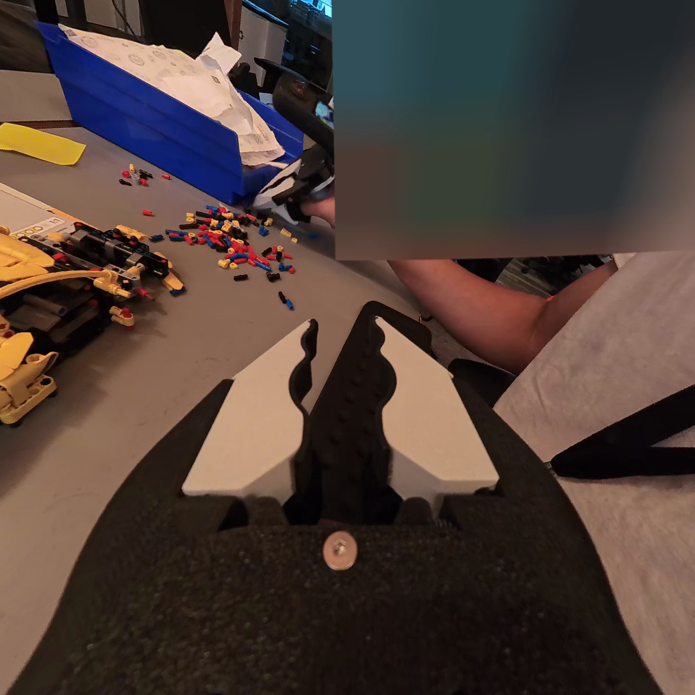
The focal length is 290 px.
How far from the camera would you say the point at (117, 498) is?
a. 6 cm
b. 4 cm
a.
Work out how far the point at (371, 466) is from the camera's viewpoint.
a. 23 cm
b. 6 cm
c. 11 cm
a.
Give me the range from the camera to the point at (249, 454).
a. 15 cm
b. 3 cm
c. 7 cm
c.
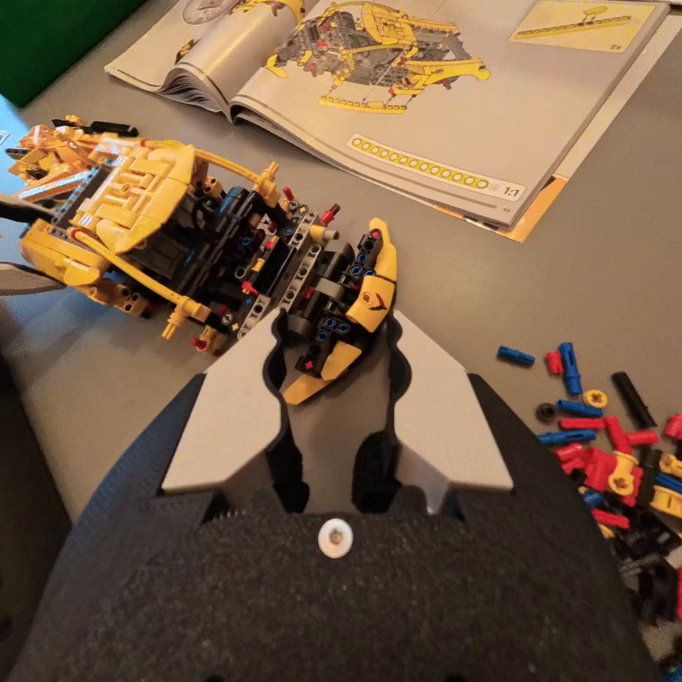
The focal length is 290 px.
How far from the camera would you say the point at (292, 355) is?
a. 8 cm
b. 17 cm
b.
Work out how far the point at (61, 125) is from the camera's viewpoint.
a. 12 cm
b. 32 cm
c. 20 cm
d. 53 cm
b.
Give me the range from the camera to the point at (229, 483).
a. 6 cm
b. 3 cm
a.
